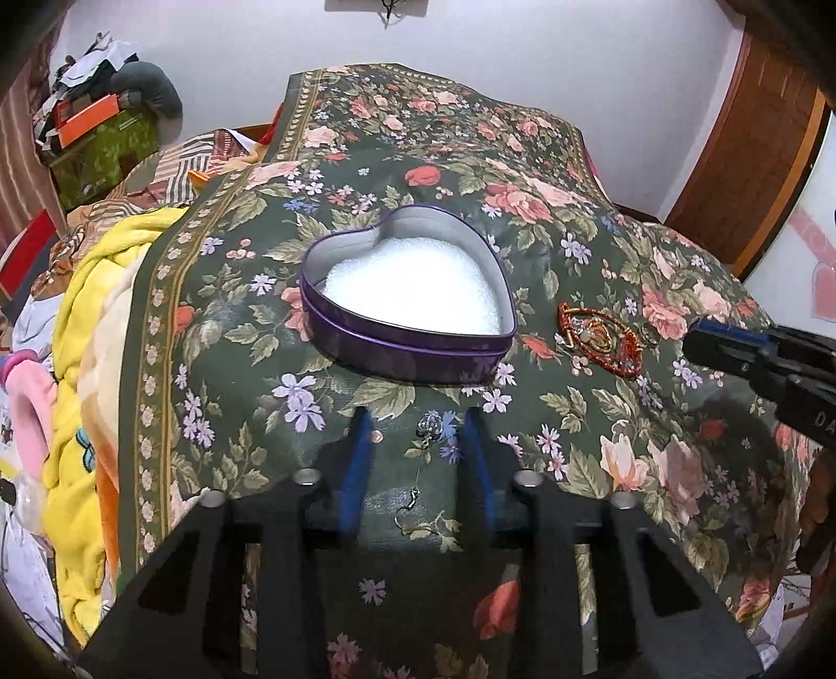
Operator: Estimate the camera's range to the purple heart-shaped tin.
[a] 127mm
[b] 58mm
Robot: a
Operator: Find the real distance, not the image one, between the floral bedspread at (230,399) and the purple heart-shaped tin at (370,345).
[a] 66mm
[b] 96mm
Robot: a
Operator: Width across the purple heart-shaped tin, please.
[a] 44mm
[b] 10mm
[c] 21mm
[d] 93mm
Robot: d
